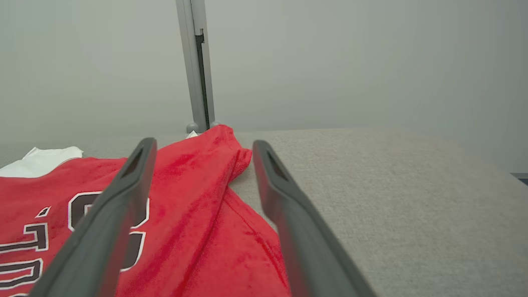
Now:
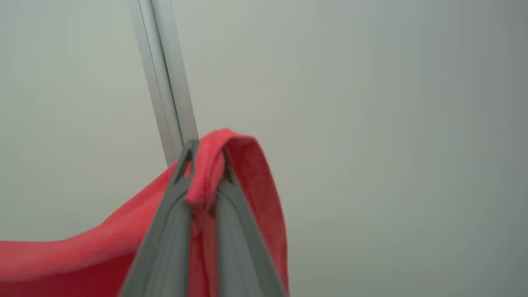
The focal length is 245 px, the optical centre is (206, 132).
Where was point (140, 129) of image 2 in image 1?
out of view
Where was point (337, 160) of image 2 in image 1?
out of view
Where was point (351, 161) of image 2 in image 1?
[316, 0]
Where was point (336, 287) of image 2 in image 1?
[293, 104]
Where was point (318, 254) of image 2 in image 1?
[284, 77]
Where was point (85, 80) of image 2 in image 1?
out of view
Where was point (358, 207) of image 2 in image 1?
[316, 39]
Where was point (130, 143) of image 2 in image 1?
out of view
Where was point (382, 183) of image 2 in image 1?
[335, 19]
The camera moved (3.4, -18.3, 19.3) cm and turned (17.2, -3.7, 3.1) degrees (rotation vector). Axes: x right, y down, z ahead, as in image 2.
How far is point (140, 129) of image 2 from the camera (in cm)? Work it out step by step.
In image 1: out of view, so can't triangulate
Estimated depth: about 44.3 cm
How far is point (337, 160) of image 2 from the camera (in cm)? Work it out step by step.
In image 1: out of view, so can't triangulate
Estimated depth: about 39.2 cm
